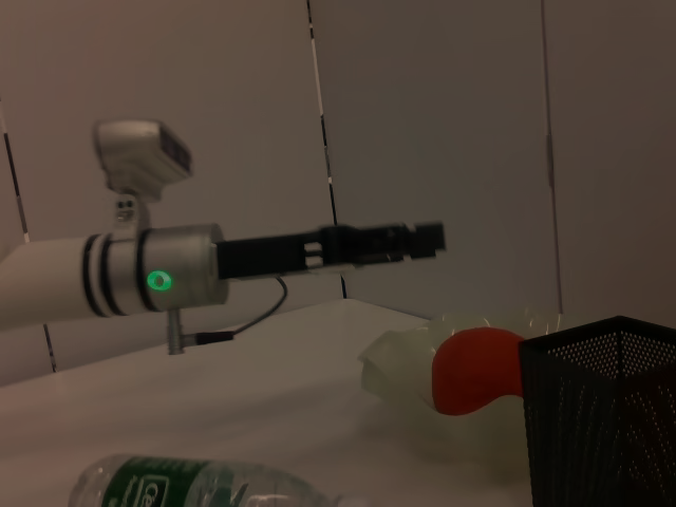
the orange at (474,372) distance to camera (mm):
470
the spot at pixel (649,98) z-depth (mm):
498
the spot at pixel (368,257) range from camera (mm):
439
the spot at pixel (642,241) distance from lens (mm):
528
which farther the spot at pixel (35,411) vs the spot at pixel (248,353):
spot at pixel (248,353)
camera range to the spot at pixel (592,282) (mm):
579
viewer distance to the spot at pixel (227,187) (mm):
868
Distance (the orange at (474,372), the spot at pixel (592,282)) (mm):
178
